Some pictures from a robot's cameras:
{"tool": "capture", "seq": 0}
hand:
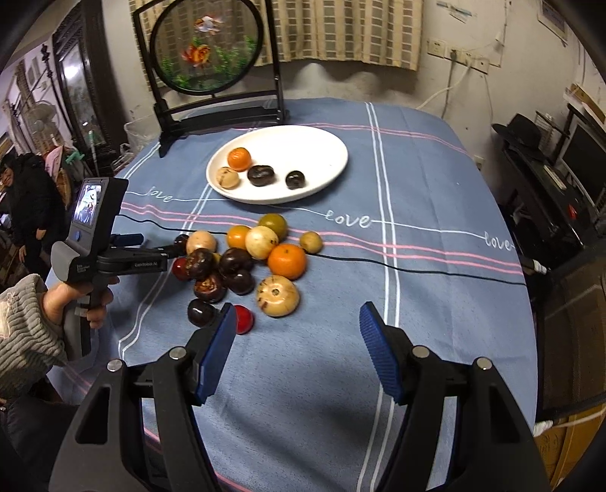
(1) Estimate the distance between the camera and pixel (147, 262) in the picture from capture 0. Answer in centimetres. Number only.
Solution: 21.7
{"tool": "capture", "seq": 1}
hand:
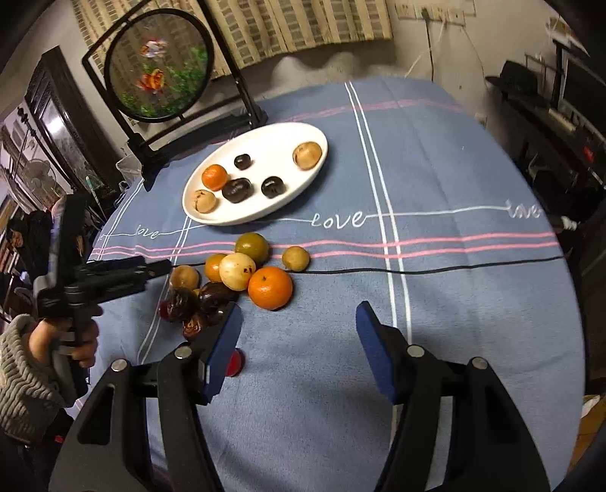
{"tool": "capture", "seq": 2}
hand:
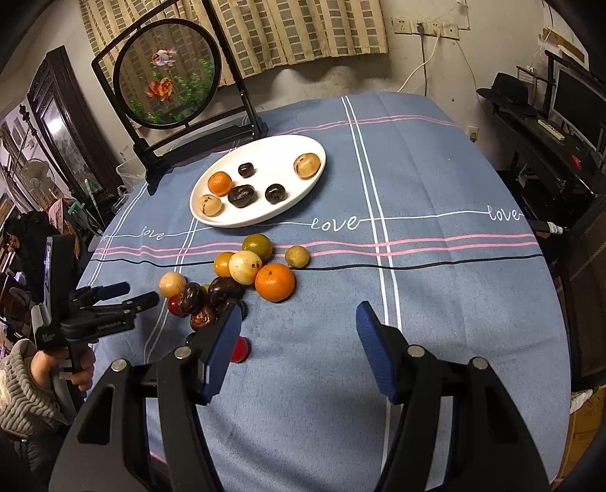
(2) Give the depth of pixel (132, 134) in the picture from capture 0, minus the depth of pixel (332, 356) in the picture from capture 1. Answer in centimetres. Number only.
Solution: 73.4
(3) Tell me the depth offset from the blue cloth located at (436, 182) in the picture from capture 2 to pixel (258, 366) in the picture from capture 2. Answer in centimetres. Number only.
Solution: -7.6
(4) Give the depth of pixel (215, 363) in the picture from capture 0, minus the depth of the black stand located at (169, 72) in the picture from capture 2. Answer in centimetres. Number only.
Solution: -28.0
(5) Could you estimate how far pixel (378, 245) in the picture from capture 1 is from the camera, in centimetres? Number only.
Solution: 23.5
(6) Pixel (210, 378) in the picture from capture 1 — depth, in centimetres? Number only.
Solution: 6.9
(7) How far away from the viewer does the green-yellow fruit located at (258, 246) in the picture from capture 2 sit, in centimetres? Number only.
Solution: 28.6
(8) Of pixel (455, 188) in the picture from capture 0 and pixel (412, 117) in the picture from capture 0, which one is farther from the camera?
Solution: pixel (412, 117) in the picture from capture 0
